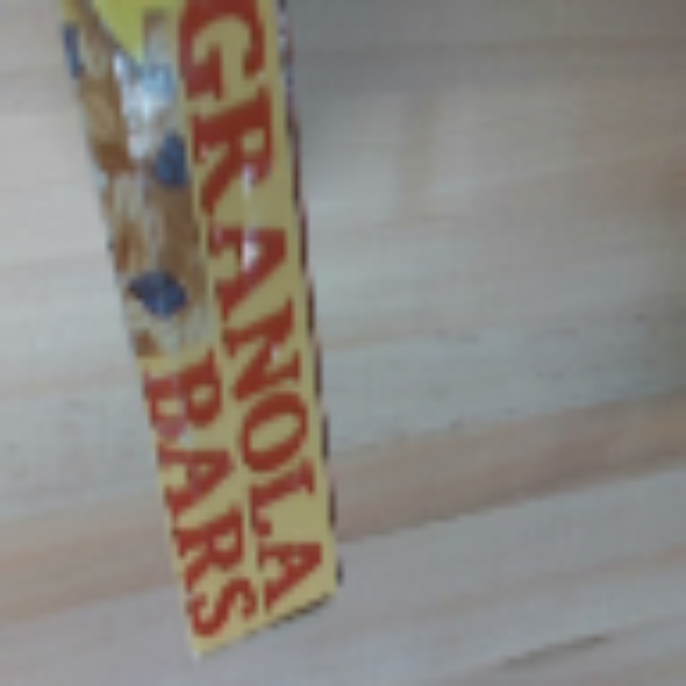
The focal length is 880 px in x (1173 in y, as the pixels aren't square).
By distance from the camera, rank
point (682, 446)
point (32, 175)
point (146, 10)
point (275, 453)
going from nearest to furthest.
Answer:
point (146, 10), point (275, 453), point (32, 175), point (682, 446)

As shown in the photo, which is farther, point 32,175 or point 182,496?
point 32,175

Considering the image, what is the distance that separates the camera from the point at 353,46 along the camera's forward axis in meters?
0.283

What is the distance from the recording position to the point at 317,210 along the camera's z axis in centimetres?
30.3

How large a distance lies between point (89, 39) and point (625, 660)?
0.409 meters

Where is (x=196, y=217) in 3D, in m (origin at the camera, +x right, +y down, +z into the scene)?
(-0.025, -0.016, 0.150)

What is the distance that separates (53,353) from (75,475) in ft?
0.127

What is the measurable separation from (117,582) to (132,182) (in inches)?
8.67

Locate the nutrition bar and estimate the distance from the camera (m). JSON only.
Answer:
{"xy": [217, 282], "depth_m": 0.157}

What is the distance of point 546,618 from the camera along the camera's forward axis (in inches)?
16.87

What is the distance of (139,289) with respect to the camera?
153 mm

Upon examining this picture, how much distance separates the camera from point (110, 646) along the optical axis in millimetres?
350

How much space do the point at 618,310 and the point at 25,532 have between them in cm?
23.9

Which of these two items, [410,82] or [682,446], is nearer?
[410,82]

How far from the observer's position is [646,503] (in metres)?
0.418

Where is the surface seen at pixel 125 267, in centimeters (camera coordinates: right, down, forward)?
(-3.7, -1.0, 15.1)

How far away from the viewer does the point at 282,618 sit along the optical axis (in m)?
0.195

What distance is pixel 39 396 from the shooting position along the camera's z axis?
297 millimetres
